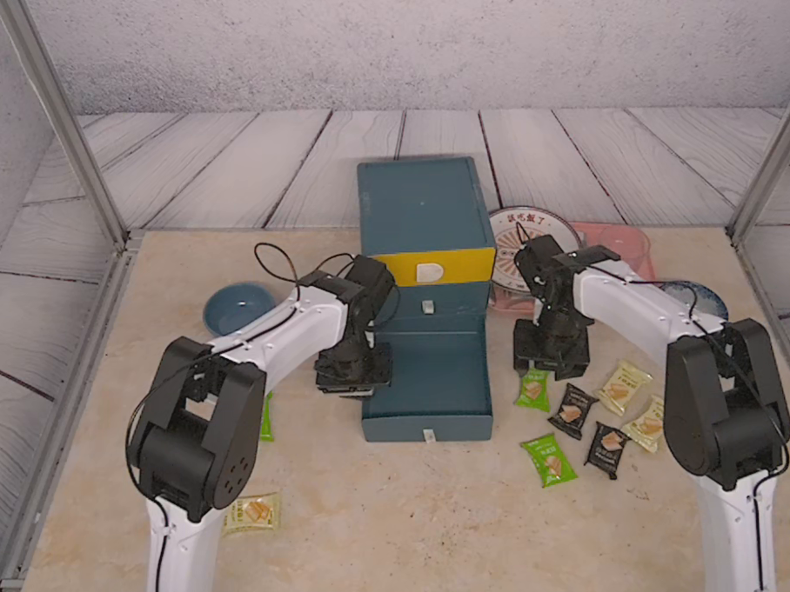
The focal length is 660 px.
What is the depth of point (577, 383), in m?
1.02
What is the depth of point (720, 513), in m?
0.60
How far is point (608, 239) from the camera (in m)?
1.14
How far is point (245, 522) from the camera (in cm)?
86.8
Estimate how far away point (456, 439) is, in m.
0.96
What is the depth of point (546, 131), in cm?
111.6
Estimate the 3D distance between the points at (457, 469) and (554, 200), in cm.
55.4
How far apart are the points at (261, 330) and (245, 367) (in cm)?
6.3
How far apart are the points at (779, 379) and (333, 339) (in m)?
0.43
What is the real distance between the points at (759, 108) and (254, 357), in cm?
94.7
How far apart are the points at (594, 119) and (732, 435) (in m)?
0.66
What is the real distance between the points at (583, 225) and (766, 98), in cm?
36.2
